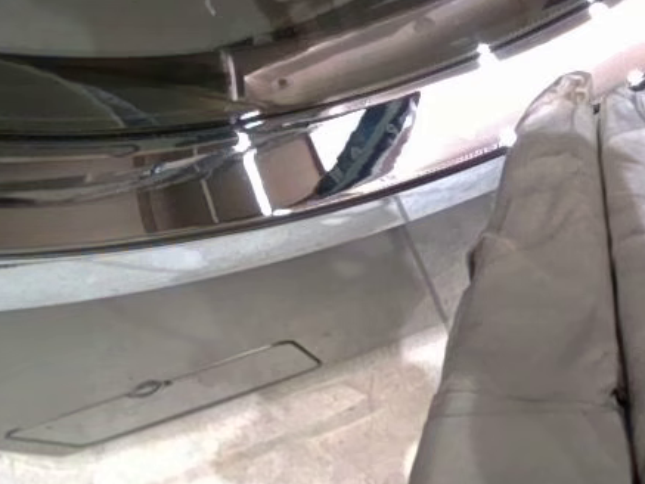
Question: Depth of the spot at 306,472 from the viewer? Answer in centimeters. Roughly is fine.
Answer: About 68 cm from the camera.

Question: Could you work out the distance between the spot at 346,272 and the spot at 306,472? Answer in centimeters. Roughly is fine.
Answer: It comes to 27 cm.

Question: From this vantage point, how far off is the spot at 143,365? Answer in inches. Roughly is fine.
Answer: Estimated at 20 in.

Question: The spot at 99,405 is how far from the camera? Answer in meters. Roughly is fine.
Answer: The camera is 0.57 m from the spot at 99,405.

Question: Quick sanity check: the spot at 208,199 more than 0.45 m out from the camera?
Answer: No

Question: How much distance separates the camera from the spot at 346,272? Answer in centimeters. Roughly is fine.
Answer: Looks like 46 cm.

